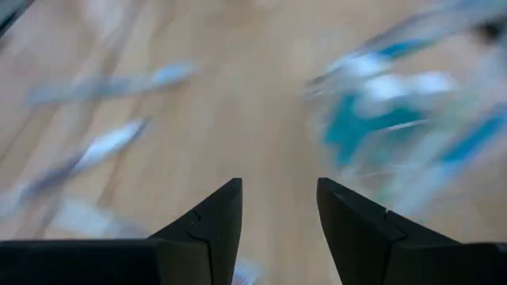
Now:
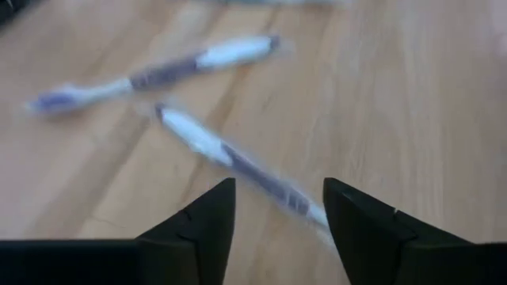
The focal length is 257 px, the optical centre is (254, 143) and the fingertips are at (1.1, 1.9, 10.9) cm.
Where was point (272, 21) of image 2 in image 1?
[140, 107]
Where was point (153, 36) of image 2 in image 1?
[32, 149]
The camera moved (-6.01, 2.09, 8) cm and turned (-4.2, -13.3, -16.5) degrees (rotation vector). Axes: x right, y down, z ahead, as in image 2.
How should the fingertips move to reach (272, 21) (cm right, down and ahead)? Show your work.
Same point in image 1: (140, 107)
Lens distortion: small
With the camera's turn undone = (140, 107) rotated by (4.2, 13.3, 16.5) degrees = (220, 69)
Disparity in x = 220 - 272 = -52 px
Pixels from centre = 220 - 254 = -34 px
Depth = (focal length * move right - pixels from centre * move ahead) / disparity = (257 * (-6.01) - (-34) * 8) / (-52) = (-1544.57 - (-272)) / (-52) = -1272.57 / (-52) = 24.5 cm
Right of the camera = (x - centre x) * depth / focal length = (272 - 254) * 24.5 / 257 = 1.7 cm
Down from the camera = (y - centre y) * depth / focal length = (21 - 143) * 24.5 / 257 = -11.6 cm
From the fingertips = (right, down, depth) - fingertips = (1.7, -11.6, 24.5) - (1.1, 1.9, 10.9) = (0.6, -13.5, 13.6) cm
Is that point where the fingertips would close? no
